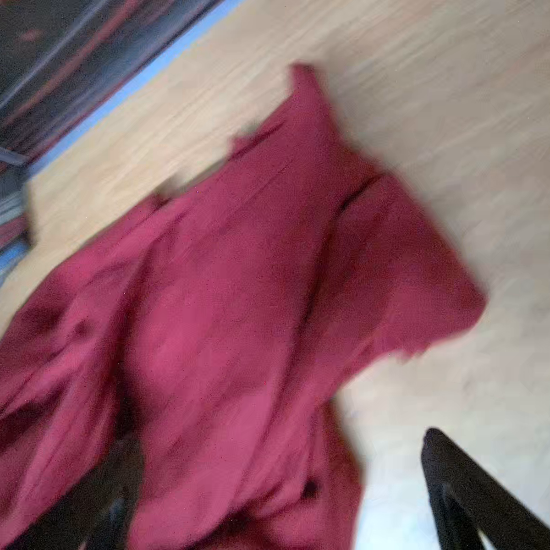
1. Fingertips to the cloth near (247, 289), what's the distance? (in m)
About 0.088 metres.
